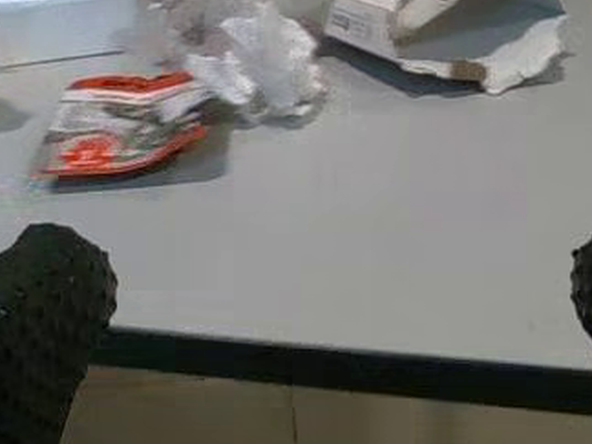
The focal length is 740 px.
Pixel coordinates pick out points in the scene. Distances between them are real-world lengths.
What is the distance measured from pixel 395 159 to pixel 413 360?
0.110 meters

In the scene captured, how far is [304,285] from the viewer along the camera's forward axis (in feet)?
0.754

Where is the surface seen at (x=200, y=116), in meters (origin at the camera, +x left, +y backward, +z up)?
(0.039, -0.297, 0.043)

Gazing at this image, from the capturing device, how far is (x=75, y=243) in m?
0.092

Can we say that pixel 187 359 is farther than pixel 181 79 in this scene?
No

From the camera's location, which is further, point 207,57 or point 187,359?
point 207,57

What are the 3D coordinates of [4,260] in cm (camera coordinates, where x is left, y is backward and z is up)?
(3.3, -8.4, -0.4)

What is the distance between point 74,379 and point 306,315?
0.131m

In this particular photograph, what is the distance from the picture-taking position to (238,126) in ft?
1.066

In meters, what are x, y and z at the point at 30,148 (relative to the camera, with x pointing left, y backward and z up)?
(0.115, -0.317, 0.032)

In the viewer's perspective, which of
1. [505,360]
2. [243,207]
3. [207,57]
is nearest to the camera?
[505,360]

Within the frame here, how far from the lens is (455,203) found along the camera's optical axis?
10.38 inches

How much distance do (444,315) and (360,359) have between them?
0.094ft

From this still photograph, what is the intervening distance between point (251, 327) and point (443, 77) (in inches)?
7.61

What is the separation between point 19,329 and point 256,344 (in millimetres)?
140

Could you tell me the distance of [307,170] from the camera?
29.0 cm

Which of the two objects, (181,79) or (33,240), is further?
(181,79)

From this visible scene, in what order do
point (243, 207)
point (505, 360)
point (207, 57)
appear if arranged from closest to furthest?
point (505, 360)
point (243, 207)
point (207, 57)

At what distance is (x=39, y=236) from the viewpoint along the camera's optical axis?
0.090 metres

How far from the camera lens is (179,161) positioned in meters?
0.299

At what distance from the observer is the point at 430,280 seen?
0.229 m

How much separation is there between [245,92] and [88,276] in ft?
0.771

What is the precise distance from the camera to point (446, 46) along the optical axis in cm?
35.2
